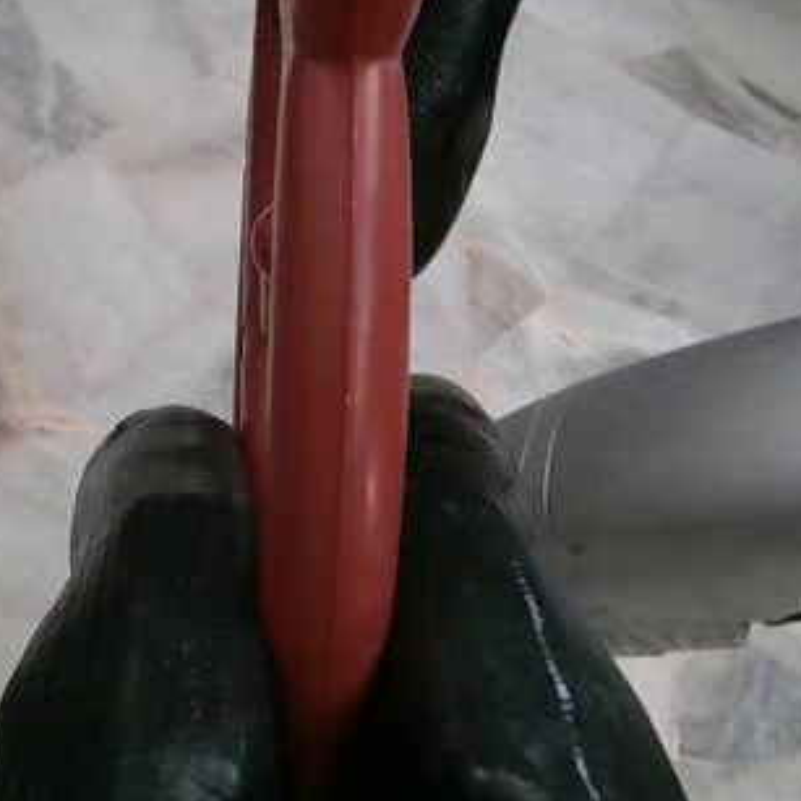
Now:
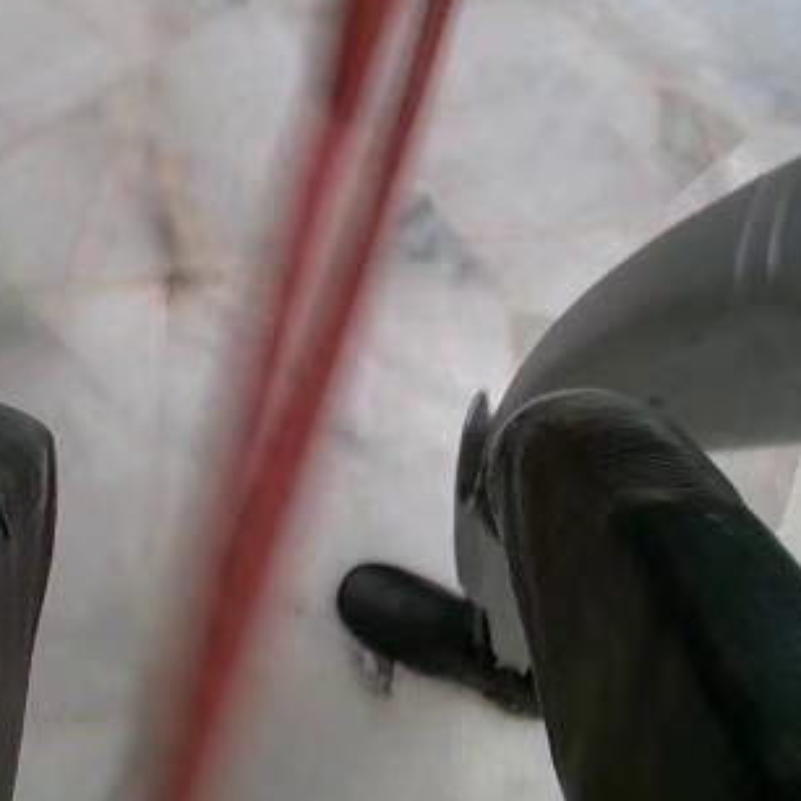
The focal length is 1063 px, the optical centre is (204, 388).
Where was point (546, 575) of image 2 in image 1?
on the gripper
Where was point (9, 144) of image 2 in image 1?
out of view
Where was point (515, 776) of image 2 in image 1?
out of view
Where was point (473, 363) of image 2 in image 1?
hidden
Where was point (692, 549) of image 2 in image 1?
on the gripper
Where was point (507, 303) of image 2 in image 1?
hidden
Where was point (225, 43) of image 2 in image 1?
[55, 191]
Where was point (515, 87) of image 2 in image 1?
hidden
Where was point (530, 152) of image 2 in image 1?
hidden
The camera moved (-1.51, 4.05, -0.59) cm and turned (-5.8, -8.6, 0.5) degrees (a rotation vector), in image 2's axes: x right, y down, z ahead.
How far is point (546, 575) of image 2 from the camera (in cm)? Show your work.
In image 1: it moves with the camera, so can't triangulate
Estimated depth ≈ 8.8 cm
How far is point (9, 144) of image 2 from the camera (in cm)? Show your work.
In image 1: out of view, so can't triangulate
Estimated depth ≈ 102.0 cm
